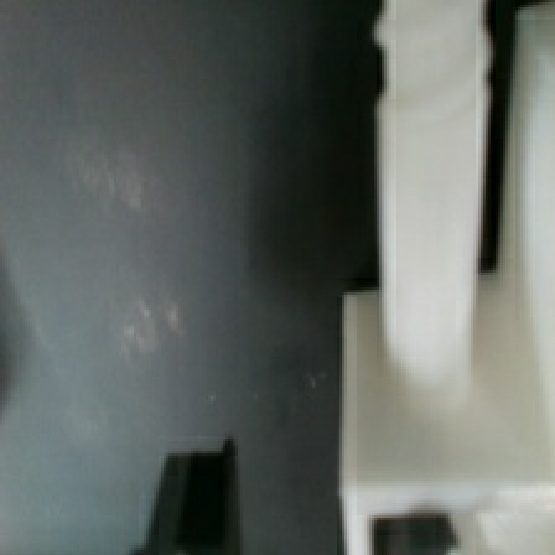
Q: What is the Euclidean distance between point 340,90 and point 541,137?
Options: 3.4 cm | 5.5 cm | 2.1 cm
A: 3.4 cm
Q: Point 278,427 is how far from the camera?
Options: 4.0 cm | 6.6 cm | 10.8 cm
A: 10.8 cm
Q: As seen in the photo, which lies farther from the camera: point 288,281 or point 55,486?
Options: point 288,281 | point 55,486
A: point 55,486
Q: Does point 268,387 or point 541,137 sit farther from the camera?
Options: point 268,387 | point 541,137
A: point 268,387
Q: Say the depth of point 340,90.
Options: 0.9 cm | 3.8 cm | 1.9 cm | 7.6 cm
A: 7.6 cm
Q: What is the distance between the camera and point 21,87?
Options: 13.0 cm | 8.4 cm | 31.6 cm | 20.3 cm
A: 8.4 cm
